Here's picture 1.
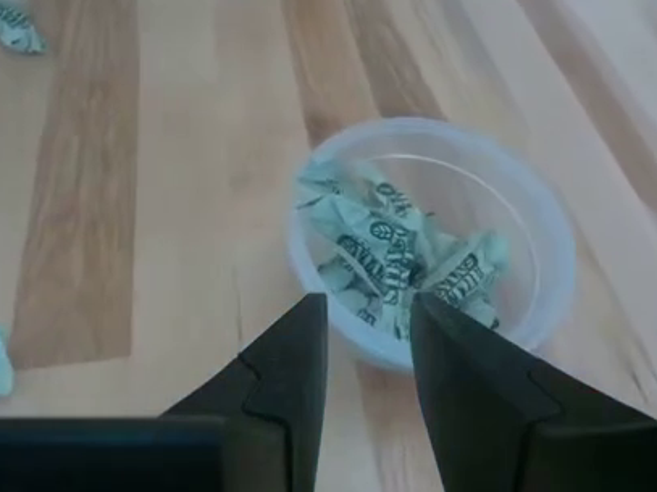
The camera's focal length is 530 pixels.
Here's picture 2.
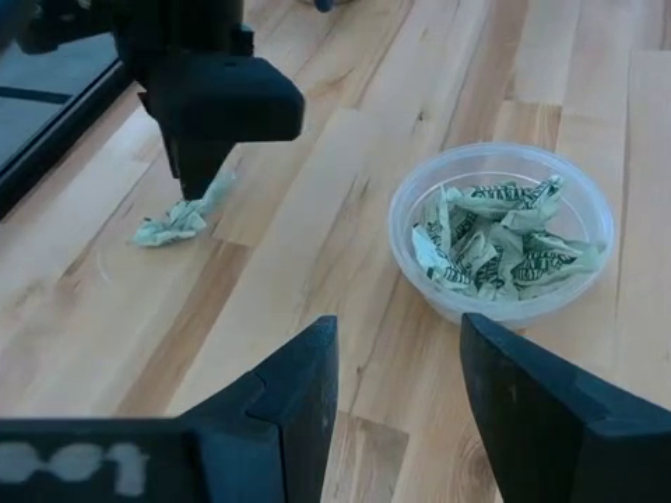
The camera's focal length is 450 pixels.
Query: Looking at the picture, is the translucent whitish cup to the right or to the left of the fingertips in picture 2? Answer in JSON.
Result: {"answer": "right"}
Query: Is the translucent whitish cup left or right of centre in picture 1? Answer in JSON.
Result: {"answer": "right"}
